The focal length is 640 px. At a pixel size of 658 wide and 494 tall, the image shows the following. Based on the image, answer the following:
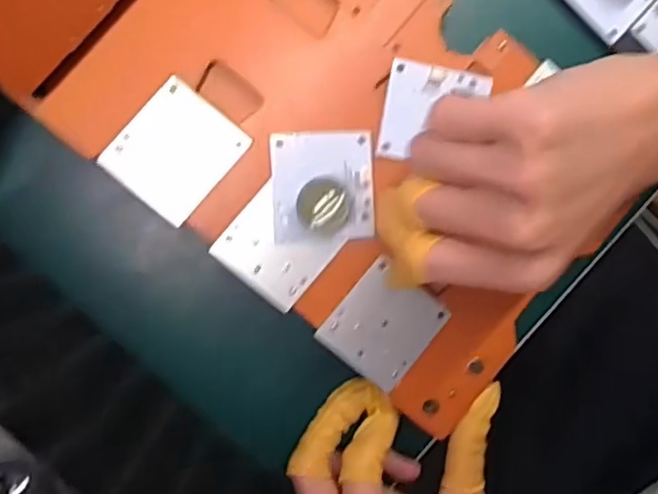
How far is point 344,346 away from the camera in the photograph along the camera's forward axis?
0.296m

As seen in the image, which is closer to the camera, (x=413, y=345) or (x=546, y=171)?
(x=546, y=171)

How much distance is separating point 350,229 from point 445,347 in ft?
0.234

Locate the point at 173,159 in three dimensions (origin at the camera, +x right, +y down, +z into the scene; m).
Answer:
(-0.066, -0.039, 0.286)

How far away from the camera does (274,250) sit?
0.950 ft

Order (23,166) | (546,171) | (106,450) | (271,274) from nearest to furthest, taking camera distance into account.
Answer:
1. (546,171)
2. (106,450)
3. (271,274)
4. (23,166)

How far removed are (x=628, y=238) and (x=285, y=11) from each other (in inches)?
15.86

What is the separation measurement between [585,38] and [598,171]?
0.453 ft

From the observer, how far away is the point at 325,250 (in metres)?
0.293

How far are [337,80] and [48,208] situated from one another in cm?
15.4

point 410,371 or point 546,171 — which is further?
point 410,371

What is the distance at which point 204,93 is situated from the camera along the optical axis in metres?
0.285

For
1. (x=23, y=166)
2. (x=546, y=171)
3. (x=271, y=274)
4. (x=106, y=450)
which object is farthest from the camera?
(x=23, y=166)

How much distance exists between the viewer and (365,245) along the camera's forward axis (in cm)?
29.2

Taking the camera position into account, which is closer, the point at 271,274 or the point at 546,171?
the point at 546,171

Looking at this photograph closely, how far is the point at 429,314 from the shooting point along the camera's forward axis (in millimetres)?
296

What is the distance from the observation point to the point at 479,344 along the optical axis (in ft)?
0.974

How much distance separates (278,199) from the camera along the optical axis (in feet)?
0.943

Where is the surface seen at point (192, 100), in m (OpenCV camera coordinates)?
(-0.058, -0.064, 0.284)

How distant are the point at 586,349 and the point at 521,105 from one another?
1.376 ft

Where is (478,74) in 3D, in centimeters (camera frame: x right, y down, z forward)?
(6.9, -8.0, 28.4)

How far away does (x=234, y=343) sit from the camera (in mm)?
342
